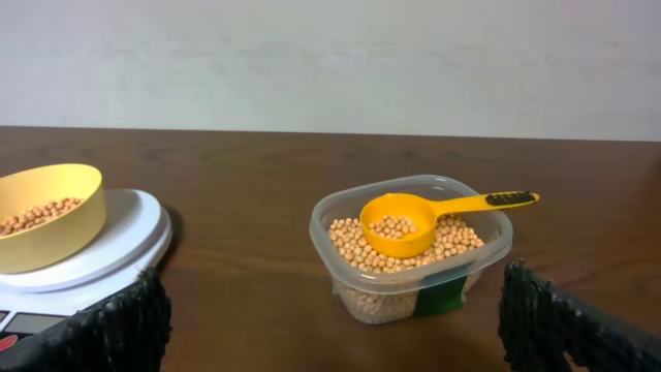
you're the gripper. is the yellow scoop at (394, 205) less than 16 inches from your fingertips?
yep
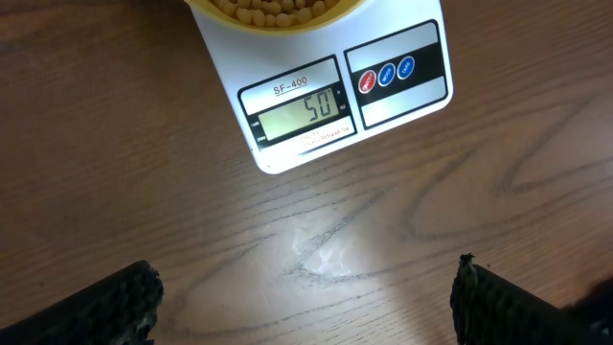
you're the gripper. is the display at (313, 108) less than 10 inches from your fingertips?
yep
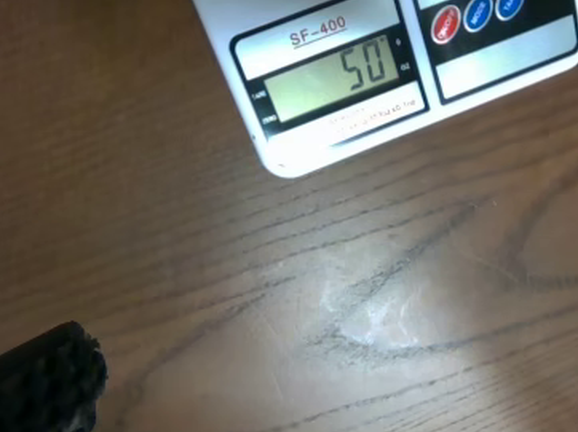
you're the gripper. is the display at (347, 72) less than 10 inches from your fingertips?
yep
